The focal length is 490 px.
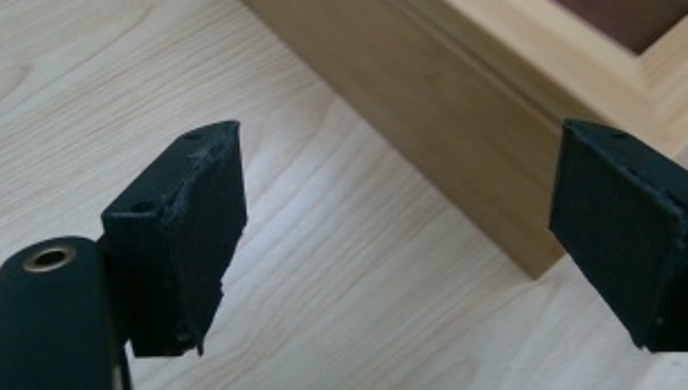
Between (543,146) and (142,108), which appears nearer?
(543,146)

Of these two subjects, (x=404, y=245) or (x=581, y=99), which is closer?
(x=581, y=99)

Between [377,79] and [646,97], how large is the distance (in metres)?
0.10

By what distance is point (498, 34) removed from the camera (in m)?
0.13

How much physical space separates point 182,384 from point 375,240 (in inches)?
3.29

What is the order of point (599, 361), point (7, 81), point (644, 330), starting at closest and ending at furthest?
point (644, 330) < point (599, 361) < point (7, 81)

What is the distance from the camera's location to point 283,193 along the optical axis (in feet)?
0.66

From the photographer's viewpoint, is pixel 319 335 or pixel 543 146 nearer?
pixel 543 146

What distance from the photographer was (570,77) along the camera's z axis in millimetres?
122

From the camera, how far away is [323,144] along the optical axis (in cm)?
21.2

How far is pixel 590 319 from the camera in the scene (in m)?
0.18

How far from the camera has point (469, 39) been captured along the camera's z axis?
13.7cm

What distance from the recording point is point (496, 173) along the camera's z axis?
0.537 ft

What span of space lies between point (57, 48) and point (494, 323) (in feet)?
0.77

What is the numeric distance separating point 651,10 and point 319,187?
0.14 metres

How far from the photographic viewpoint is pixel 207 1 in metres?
0.25

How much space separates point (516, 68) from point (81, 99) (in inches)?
7.48

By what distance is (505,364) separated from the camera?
172mm

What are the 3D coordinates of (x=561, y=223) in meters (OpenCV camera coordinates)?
(0.044, 0.006, 0.095)

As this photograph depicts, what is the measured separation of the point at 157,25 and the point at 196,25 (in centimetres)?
1.9

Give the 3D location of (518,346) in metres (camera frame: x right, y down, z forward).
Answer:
(0.063, 0.054, 0.174)

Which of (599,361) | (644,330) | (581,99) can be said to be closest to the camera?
(644,330)

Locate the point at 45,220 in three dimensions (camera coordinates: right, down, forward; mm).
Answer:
(-116, 10, 194)
